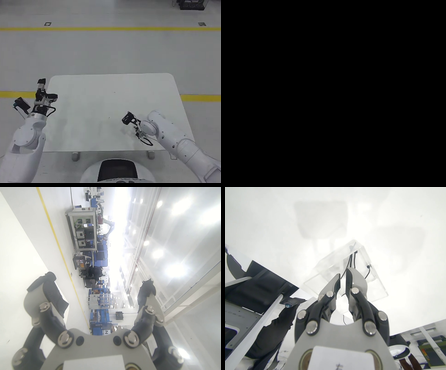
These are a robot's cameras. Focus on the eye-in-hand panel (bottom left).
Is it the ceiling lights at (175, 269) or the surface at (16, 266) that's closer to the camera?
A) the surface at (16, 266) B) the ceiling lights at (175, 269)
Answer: A
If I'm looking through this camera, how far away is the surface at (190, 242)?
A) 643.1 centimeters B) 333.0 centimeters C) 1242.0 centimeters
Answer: B
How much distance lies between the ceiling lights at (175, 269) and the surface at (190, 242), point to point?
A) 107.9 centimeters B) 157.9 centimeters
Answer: A
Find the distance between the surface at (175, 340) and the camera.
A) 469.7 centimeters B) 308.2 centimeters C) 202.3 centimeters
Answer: A
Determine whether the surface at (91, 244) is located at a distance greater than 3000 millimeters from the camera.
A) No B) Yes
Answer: B
